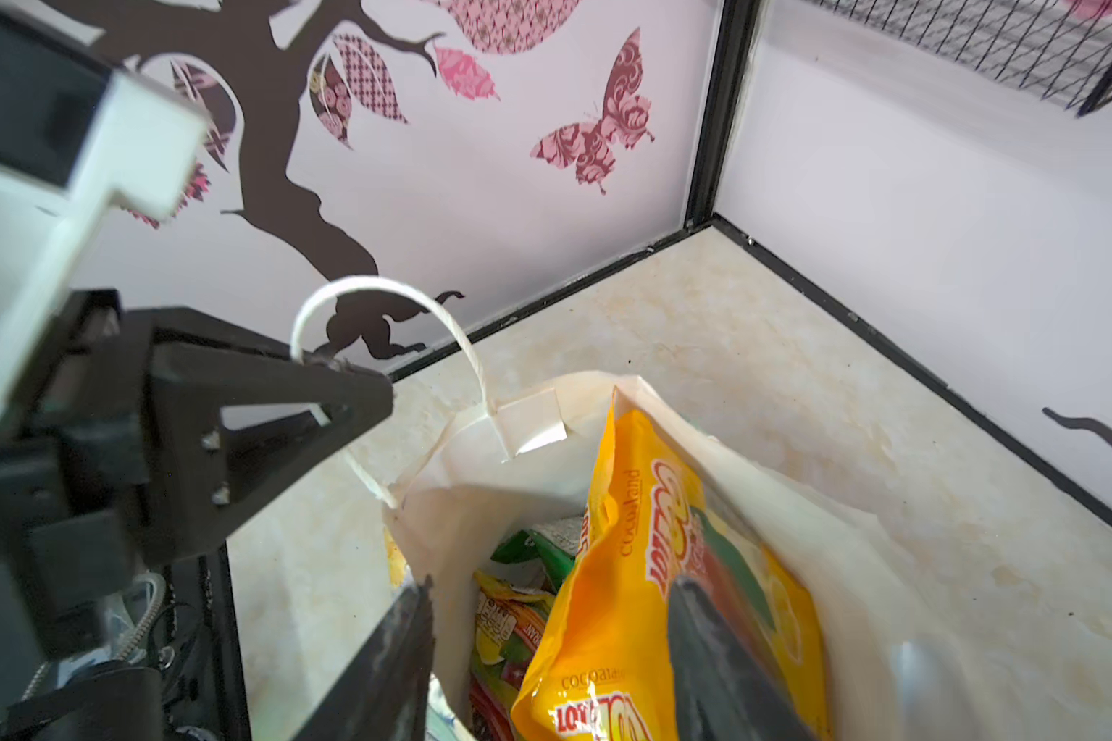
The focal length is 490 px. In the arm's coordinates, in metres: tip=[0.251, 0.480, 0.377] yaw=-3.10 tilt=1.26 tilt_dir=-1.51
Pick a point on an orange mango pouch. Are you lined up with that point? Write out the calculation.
Orange mango pouch: at (592, 706)
Spot straight below the gripper: (555, 714)
Offset right in the image ≈ 0.012 m
Offset up in the image ≈ 0.001 m
Image right, in the arm's axes = (cos(yaw), sin(yaw)) = (cos(-3.10), sin(-3.10)) = (-0.999, -0.042)
Image up, in the arm's axes = (-sin(yaw), cos(yaw)) = (0.042, -0.999)
Move = offset right * image right + offset up * image up = 0.012 * (-0.999, -0.042) + 0.001 * (0.042, -0.999) = (-0.012, -0.002) m
Goal = tip + move = (0.251, 0.480) + (-0.012, -0.002) = (0.239, 0.478) m
Distance to move = sqrt((-0.012)^2 + (-0.002)^2) = 0.012 m
Lined up (within 0.02 m)? 0.012 < 0.02, so yes
